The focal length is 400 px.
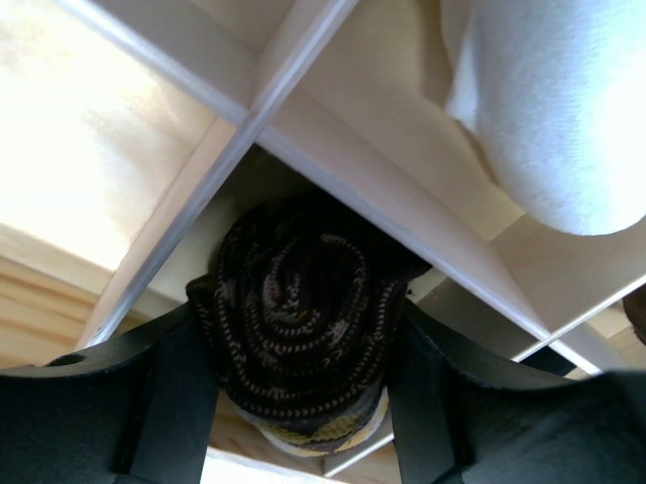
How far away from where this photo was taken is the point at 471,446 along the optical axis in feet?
0.196

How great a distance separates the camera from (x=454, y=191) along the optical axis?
0.462 ft

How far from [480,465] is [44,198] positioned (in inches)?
5.60

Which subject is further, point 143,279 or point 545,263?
point 545,263

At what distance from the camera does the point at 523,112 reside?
7.8 centimetres

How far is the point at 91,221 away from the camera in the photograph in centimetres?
13.4

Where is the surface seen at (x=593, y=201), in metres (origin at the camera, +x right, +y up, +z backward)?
(0.065, 0.010, -0.093)

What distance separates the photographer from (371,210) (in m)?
0.088

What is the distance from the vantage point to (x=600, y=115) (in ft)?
0.231

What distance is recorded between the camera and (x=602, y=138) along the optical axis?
0.247 ft

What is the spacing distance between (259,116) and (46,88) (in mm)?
77

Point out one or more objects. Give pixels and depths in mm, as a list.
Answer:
- wooden tray (333,171): 84 mm
- socks (298,323): 98 mm
- white roll (555,111): 72 mm

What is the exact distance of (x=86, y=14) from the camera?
61 mm

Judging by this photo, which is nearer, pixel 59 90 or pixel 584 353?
pixel 59 90

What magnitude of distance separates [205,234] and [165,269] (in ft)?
0.077

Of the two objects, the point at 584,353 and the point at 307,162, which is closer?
the point at 307,162

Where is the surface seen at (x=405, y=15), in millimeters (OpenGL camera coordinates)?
(23, 62, -105)

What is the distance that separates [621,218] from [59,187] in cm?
16.3
